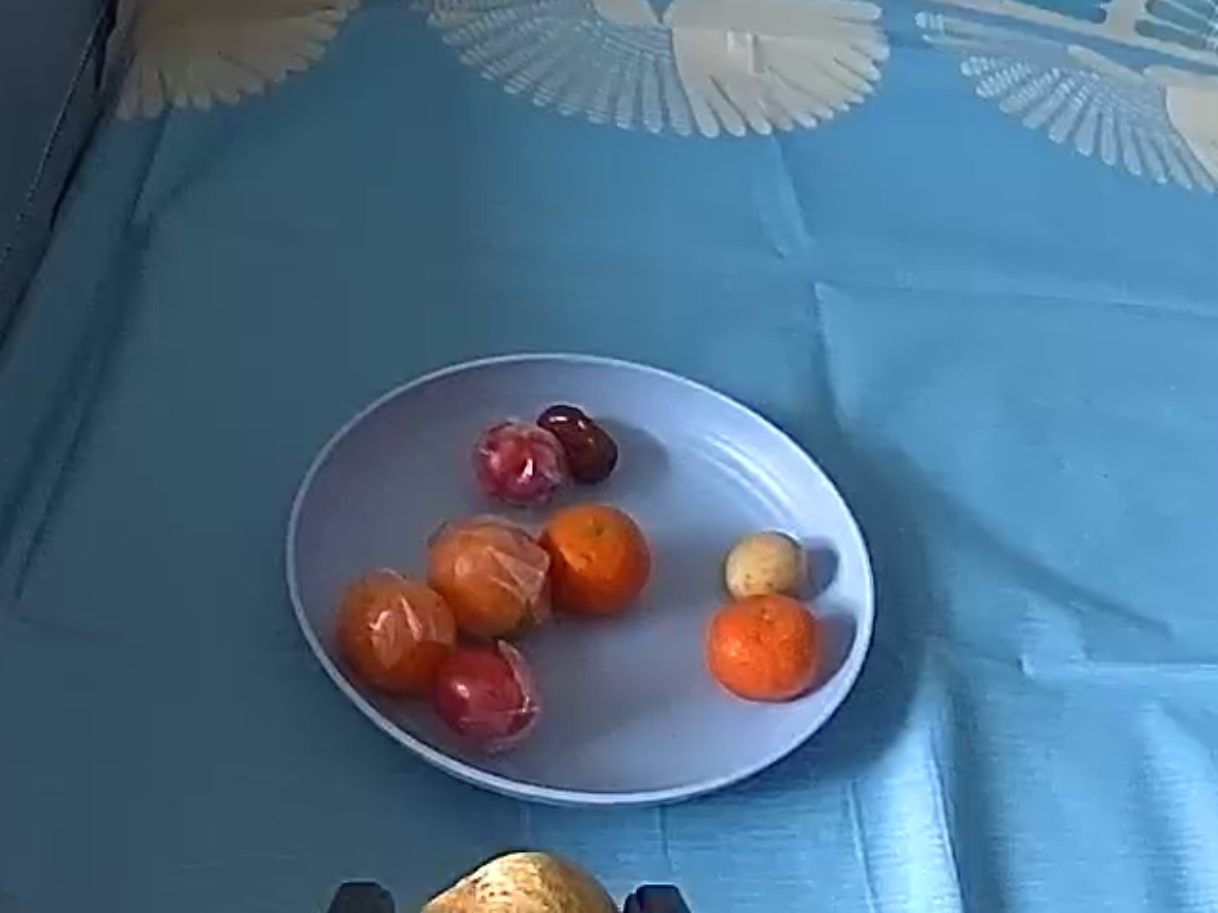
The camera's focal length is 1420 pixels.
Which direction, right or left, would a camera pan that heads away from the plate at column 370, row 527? Right
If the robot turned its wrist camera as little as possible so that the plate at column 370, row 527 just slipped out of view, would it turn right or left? Right
